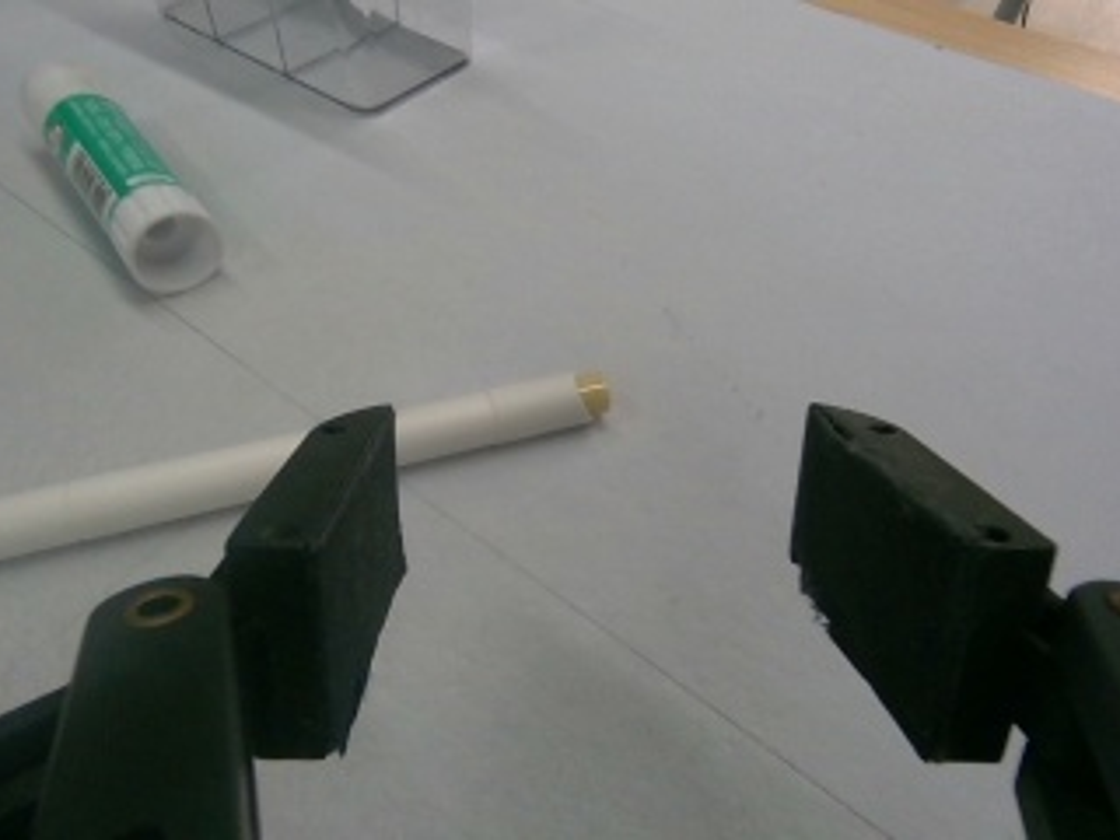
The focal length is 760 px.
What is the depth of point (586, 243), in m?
0.228
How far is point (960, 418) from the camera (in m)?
0.191
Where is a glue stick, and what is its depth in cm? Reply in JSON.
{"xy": [148, 211], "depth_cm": 19.3}
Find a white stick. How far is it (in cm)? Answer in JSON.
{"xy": [103, 505], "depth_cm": 15.5}
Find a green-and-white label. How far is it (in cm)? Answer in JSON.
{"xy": [106, 155], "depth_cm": 20.7}
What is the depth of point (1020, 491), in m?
0.178
